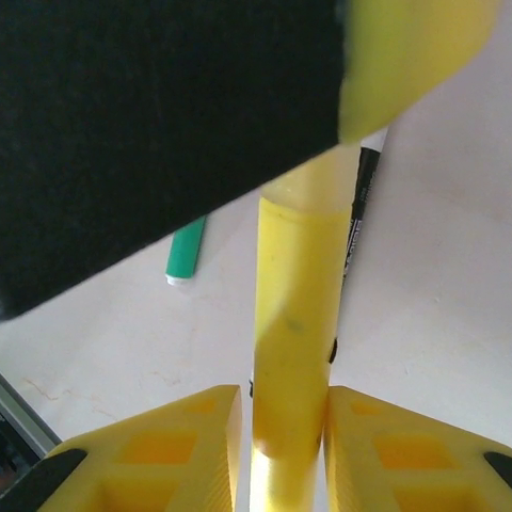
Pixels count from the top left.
> If a laser pointer's dot moved from the yellow highlighter near x=305, y=205 to the green pen near x=182, y=261 on a screen displaying this picture, would it travel left or right?
A. right
B. left
B
> If the yellow highlighter near x=305, y=205 were exchanged with the green pen near x=182, y=261, would the yellow highlighter near x=305, y=205 have to travel leftward in the camera's view?
A. yes
B. no
A
> With depth measured from the camera, does `depth(the yellow highlighter near x=305, y=205) < depth(the green pen near x=182, y=261)` hold?
A. no
B. yes
B
> If they were exactly equal in size, which would fill more of the frame: the green pen near x=182, y=261 or the yellow highlighter near x=305, y=205?
A. the yellow highlighter
B. the green pen
A
